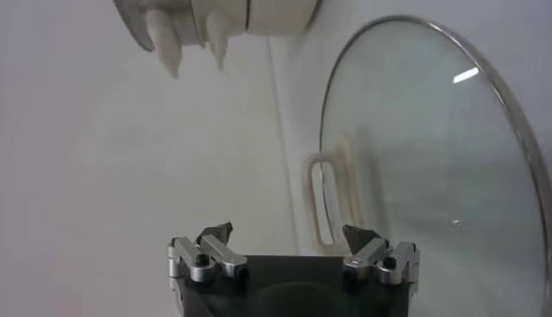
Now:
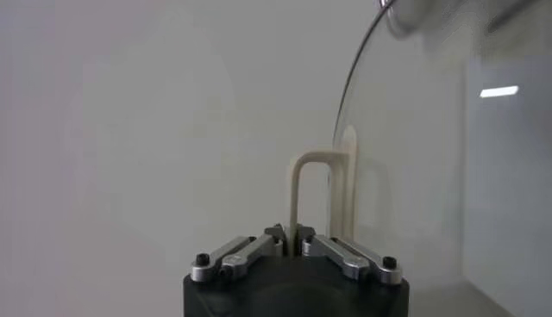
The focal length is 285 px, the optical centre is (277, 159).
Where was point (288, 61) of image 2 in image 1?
[114, 86]
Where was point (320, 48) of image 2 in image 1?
[143, 73]
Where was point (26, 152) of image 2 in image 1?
out of view
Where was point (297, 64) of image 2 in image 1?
[123, 88]
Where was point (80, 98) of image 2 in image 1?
out of view
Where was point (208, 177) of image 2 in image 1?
[37, 207]
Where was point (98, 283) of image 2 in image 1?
out of view
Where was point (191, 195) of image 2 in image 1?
[17, 230]
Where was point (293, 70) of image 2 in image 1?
[120, 93]
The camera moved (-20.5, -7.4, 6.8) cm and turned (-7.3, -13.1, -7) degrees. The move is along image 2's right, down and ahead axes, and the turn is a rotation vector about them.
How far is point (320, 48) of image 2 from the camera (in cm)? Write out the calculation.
Same point in image 1: (143, 73)
Lens distortion: small
Corrected for the turn = (143, 73) rotated by (7.3, 13.1, 7) degrees = (224, 28)
Shift in x = 224 - 320 = -96 px
Pixels from centre = 224 - 277 = -53 px
Depth = (focal length * move right - pixels from centre * move ahead) / shift = (285 * (-20.5) - (-53) * 6.8) / (-96) = (-5842.5 - (-360.4)) / (-96) = -5482.1 / (-96) = 57.1 cm
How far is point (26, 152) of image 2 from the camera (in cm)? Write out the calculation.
Same point in image 1: out of view, so can't triangulate
Depth: about 62.6 cm
